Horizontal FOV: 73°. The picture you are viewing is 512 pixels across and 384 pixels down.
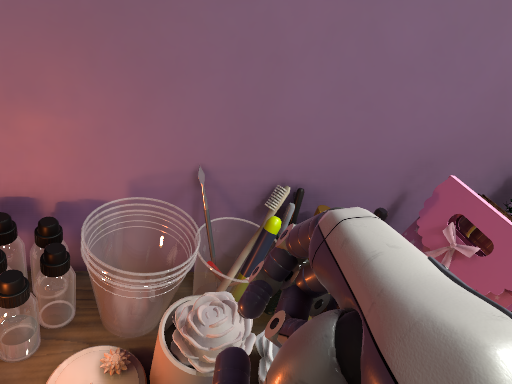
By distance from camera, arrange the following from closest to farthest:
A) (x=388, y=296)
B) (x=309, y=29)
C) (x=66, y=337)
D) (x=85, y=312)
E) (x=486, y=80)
(x=388, y=296) < (x=309, y=29) < (x=66, y=337) < (x=85, y=312) < (x=486, y=80)

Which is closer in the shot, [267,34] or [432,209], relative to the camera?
[267,34]

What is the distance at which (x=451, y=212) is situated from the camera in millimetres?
365

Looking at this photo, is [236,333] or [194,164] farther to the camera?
[194,164]

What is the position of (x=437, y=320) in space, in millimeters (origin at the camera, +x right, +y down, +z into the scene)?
(39, 27, 74)

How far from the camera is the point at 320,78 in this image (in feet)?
1.040

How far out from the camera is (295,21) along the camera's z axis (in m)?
0.282

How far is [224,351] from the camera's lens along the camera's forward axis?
0.156 meters

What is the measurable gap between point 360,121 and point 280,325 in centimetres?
25.7

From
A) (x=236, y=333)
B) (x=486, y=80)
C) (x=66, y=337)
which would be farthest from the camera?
(x=486, y=80)

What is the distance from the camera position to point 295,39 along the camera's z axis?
291mm

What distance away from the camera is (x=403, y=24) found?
12.04 inches

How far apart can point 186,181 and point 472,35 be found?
1.006 ft

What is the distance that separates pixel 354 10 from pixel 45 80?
251 mm

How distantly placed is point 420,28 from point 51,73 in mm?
310

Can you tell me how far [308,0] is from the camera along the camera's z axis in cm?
27.5

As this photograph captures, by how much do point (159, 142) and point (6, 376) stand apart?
0.225 meters

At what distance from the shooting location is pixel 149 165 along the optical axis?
1.073ft

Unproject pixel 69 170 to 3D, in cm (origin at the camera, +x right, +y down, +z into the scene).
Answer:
(-16.6, -1.9, 31.1)

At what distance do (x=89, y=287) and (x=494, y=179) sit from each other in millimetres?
514

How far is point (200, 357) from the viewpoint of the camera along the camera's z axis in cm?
25.6

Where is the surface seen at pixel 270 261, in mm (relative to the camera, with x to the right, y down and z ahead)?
(8, 37, 183)
